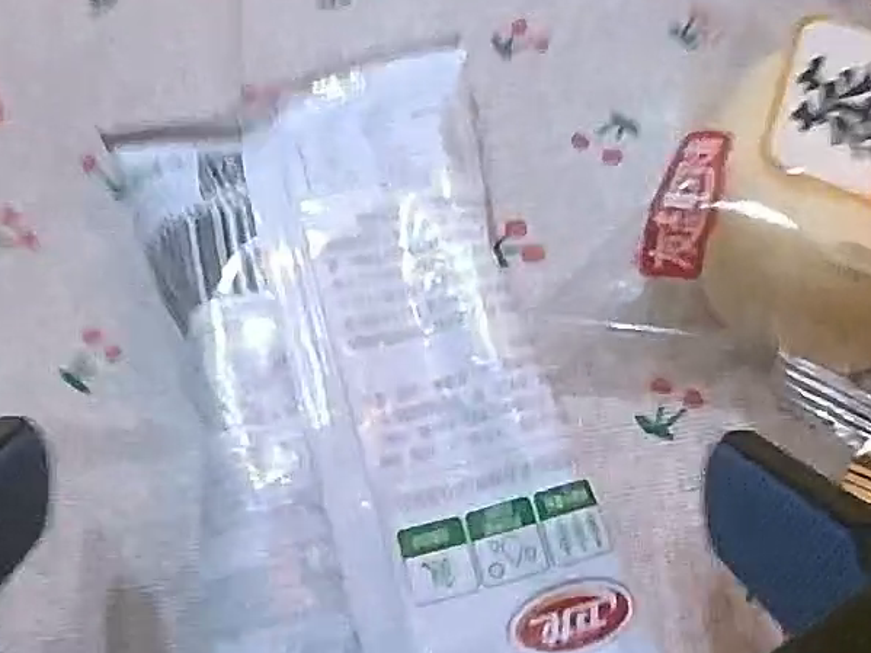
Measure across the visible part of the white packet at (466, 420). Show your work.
True size ~ 4.3 cm
Endpoints: (321, 470), (551, 392)
Size in pixels = sqrt((551 - 321)**2 + (470 - 392)**2) = 243 px
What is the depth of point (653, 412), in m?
0.19
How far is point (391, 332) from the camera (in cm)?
19.5
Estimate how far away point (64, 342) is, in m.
0.19
